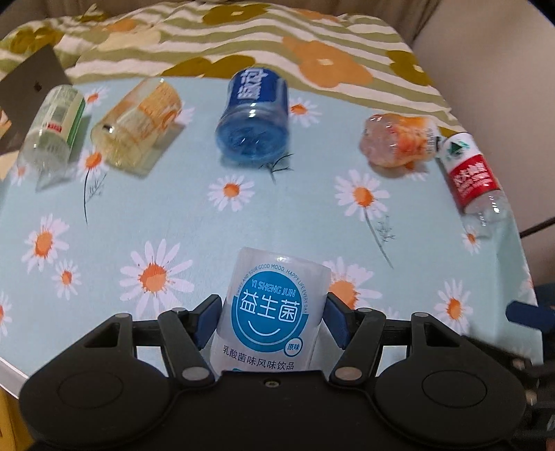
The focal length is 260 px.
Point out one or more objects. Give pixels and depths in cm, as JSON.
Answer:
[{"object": "blue round label", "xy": [273, 312], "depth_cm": 11.5}, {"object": "striped flowered blanket", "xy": [312, 45], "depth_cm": 65.3}]

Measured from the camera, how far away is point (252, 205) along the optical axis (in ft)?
0.728

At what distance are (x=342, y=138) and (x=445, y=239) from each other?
0.163 meters

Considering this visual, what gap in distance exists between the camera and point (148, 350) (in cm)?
16.4

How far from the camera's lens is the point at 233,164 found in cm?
23.6

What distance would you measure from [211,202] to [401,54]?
101.9 cm

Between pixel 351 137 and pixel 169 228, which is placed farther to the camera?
pixel 351 137

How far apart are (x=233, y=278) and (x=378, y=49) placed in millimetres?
1066

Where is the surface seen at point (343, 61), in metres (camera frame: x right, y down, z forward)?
(0.225, -0.564, 0.651)

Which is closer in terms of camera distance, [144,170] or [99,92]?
[144,170]

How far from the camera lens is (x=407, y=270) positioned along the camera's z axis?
8.70 inches

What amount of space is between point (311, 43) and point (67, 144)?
0.796 m

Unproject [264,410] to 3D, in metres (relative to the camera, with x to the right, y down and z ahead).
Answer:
(-0.002, 0.038, 0.049)

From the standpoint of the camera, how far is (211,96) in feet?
0.885

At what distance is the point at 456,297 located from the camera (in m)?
0.218

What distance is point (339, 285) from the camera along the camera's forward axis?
0.207m

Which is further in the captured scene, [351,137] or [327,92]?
[327,92]

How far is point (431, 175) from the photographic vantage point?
0.904 ft
